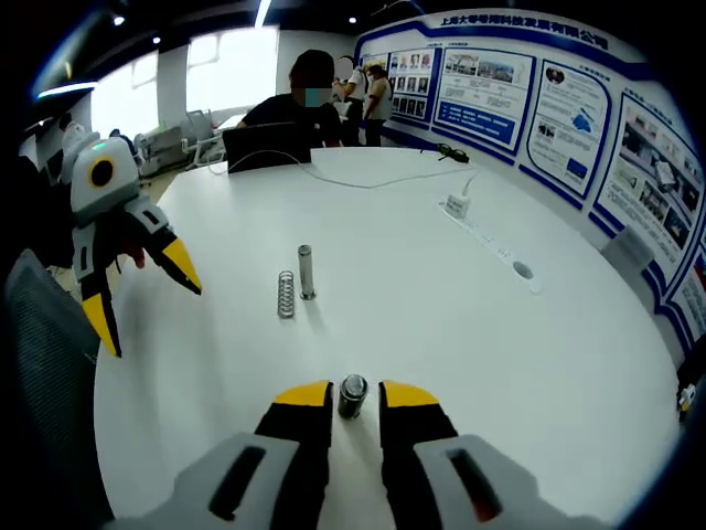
> Estimate how far from the lens pixel x=243, y=87 is. Give it in centimeters. No need to be exact.
280 cm.
> Estimate how far from the lens pixel x=357, y=358 is. Give it in centimeters. No need to be exact.
18 cm.
> Estimate how far from the lens pixel x=269, y=240 is. Give it in centimeters. No need to be exact.
29 cm.
> Estimate how far from the lens pixel x=345, y=364 is. Give it in centimeters. No need to be exact.
18 cm.
> Estimate how far from the lens pixel x=249, y=92 is. Give it in centimeters. No need to be exact.
292 cm.
> Estimate how far from the lens pixel x=230, y=368 is. Give it in centimeters. No need to be exact.
16 cm.
> Is the separation between pixel x=198, y=410 and the camera under 10 cm?
No.
